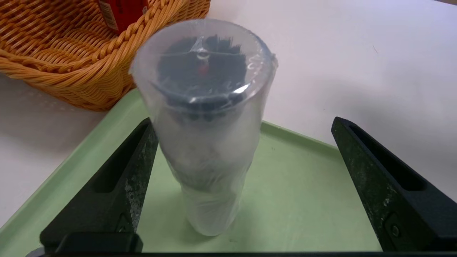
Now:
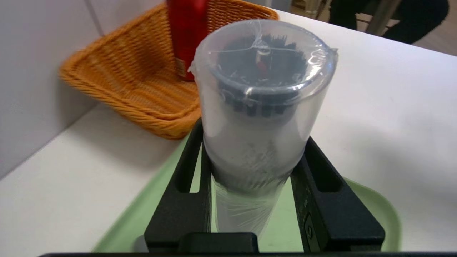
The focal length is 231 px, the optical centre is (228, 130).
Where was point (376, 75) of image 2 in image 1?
[354, 23]
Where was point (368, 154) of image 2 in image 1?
[349, 112]
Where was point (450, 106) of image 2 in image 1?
[437, 53]
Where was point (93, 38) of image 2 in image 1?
out of view
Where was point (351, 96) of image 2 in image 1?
[327, 47]
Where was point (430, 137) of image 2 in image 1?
[419, 88]
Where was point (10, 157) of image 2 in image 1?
out of view
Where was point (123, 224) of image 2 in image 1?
[15, 233]
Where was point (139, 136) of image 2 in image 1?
[53, 109]
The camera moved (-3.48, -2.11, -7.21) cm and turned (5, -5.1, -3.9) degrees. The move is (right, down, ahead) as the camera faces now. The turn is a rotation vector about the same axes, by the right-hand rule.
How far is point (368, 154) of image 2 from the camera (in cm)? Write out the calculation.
Match in image 1: (349, 112)
Lens distortion: small
Corrected for the turn = (349, 112) rotated by (-5, 5.1, 3.9) degrees = (377, 141)
Shift in y = 141 - 154 = -13 px
Pixels from centre = 141 - 130 = 11 px
Depth = (focal length × move down - pixels from centre × move ahead) / shift = (231 × (-2.11) - 11 × (-7.21)) / (-13) = (-487.41 - (-79.31)) / (-13) = -408.1 / (-13) = 31.4 cm
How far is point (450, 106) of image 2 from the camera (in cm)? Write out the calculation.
Match in image 1: (437, 53)
Lens distortion: small
Corrected for the turn = (437, 53) rotated by (-5, 5.1, 3.9) degrees = (477, 85)
Shift in x = 477 - 450 = 27 px
Pixels from centre = 477 - 228 = 249 px
Depth = (focal length × move right - pixels from centre × move ahead) / shift = (231 × (-3.48) - 249 × (-7.21)) / 27 = (-803.88 - (-1795.29)) / 27 = 991.41 / 27 = 36.7 cm
